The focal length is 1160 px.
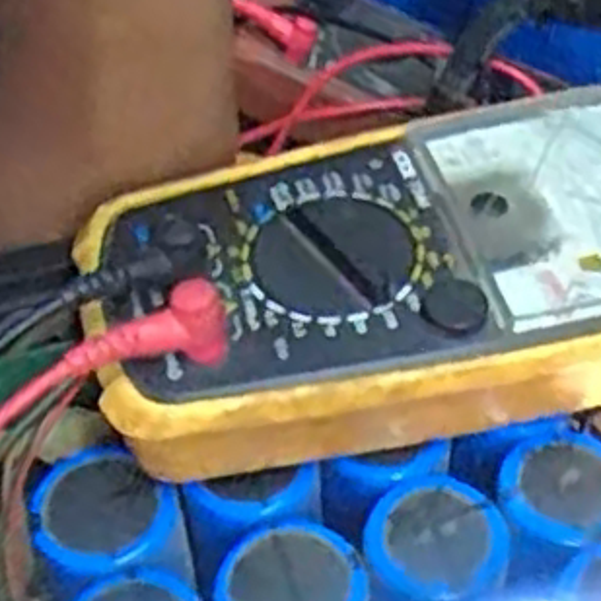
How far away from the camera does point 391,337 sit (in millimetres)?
269

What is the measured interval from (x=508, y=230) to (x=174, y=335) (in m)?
0.09

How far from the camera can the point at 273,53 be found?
0.48 meters

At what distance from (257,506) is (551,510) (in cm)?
7.1

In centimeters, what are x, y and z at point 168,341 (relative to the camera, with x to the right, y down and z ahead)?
(-2.8, 0.9, 25.7)

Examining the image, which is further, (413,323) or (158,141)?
(158,141)

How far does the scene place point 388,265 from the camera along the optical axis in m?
0.28

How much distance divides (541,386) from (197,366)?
8.1 cm

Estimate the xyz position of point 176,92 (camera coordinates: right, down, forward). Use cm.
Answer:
(-3.1, -5.3, 30.0)

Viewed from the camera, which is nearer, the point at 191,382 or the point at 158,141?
the point at 191,382

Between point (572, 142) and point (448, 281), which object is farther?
point (572, 142)

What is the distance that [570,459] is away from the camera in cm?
28.6

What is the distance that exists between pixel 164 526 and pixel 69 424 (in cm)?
6.2

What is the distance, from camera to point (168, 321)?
0.839 ft

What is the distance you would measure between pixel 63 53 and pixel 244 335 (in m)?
0.08

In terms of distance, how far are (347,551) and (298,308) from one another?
5.8 centimetres

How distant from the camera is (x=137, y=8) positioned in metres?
0.27

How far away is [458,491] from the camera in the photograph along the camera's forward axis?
0.933 ft

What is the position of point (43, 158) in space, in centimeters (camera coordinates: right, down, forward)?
(-6.8, -3.8, 31.7)

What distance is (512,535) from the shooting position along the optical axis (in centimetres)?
27.6

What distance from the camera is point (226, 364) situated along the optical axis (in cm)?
26.5
